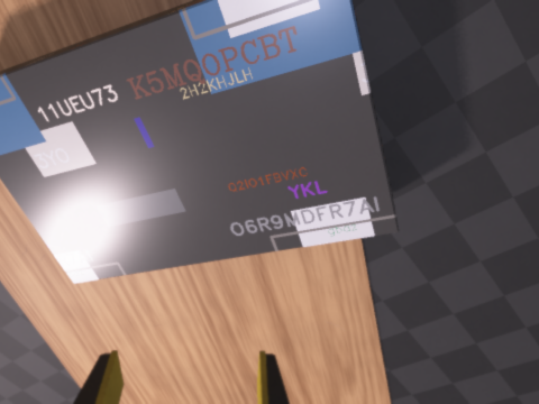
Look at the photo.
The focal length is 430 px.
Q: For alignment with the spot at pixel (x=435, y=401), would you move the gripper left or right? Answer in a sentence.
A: Aligning the TCP with the spot at pixel (x=435, y=401) requires a shift to the right.
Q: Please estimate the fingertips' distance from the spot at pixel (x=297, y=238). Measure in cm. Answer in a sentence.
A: The spot at pixel (x=297, y=238) lies roughly 12.2 cm from the fingertips.
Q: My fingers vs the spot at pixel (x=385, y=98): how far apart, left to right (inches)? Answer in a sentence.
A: The lateral shift required before the jaws line up with the spot at pixel (x=385, y=98) is 3.2 in right.
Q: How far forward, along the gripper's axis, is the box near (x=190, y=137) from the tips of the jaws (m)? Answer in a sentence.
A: For the fingertips to be even with the box near (x=190, y=137), the arm must advance 0.116 m.
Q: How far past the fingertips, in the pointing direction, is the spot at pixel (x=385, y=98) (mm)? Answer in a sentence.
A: Moving straight along its axis, the tool tip reaches the level of the spot at pixel (x=385, y=98) after 134 mm.
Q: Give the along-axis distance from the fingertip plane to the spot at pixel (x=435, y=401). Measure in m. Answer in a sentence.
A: In the pointing direction, the distance still to close between the jaws and the spot at pixel (x=435, y=401) is 0.123 m.
